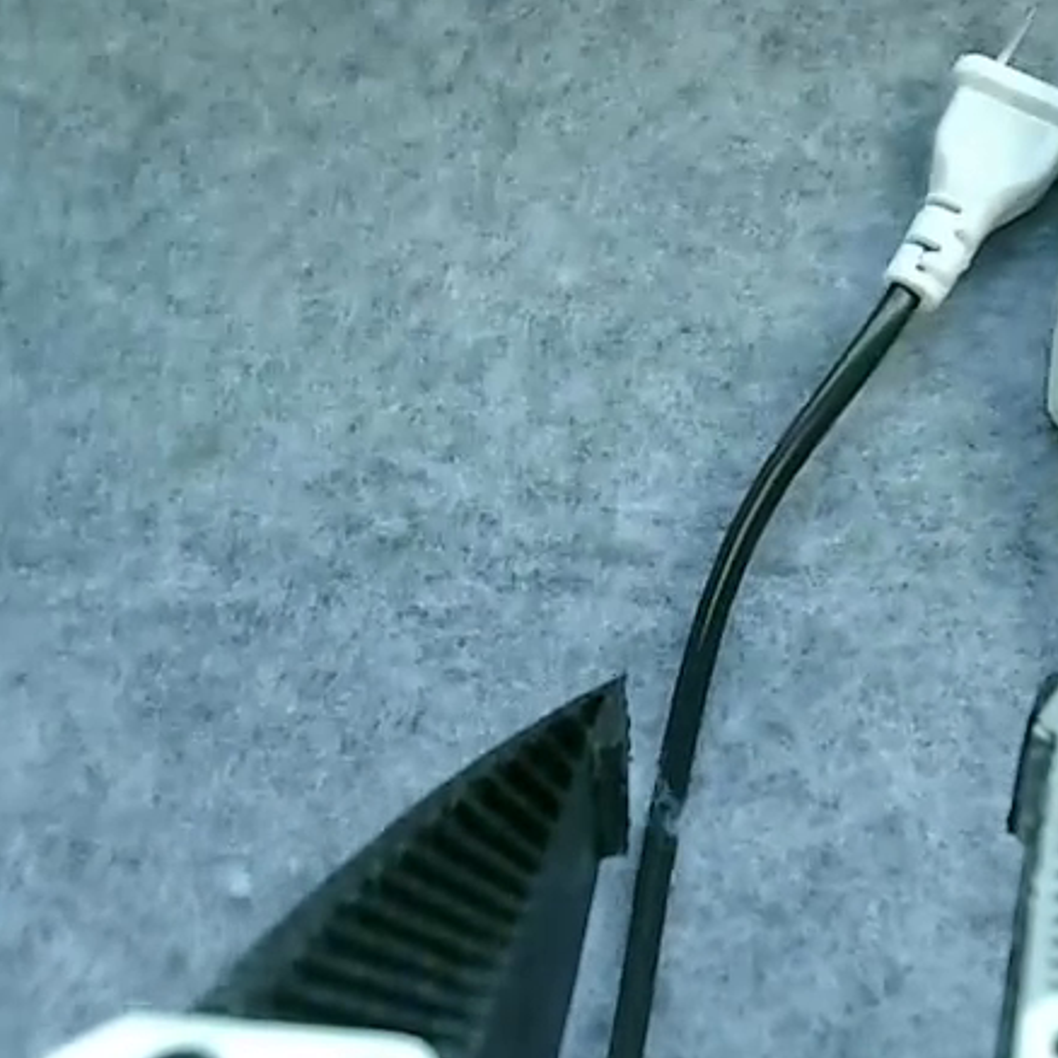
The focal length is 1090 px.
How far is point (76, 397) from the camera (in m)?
0.173
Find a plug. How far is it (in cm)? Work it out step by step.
Location: (1013, 131)
Opposite edges: (933, 147), (1050, 185)
Apparent size = √((1050 − 933)² + (185 − 147)²) = 123 px
Real size ≈ 1.8 cm
Depth = focal length × real size ÷ apparent size = 1090 × 1.8 ÷ 123 = 16.0 cm
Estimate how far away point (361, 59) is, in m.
0.182
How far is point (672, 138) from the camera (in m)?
0.174
